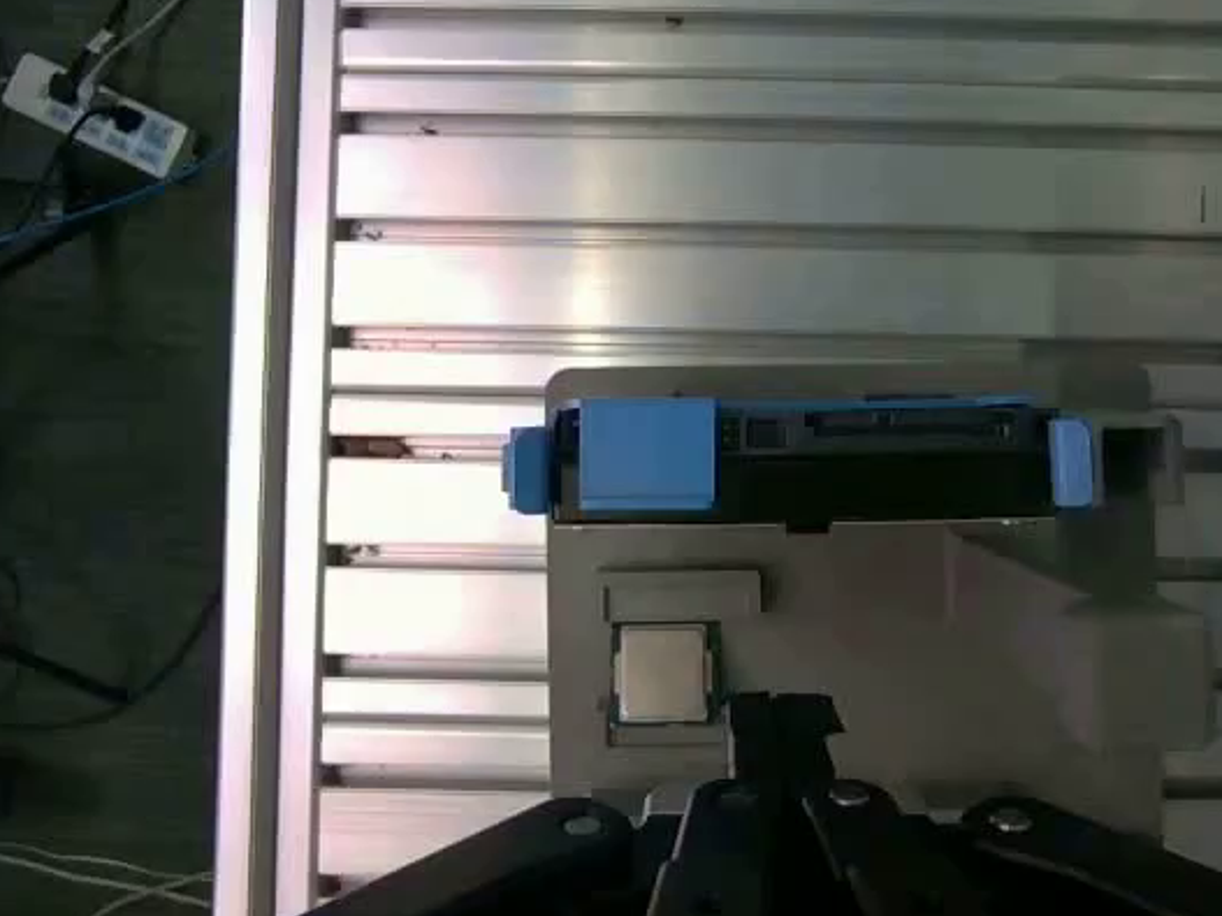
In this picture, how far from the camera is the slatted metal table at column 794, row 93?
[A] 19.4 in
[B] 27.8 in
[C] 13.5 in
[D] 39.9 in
C
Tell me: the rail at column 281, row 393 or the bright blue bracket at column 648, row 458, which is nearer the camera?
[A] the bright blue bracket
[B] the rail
A
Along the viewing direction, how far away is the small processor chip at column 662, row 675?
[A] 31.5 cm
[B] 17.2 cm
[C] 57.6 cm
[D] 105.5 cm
A
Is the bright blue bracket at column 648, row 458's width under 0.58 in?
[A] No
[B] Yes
A
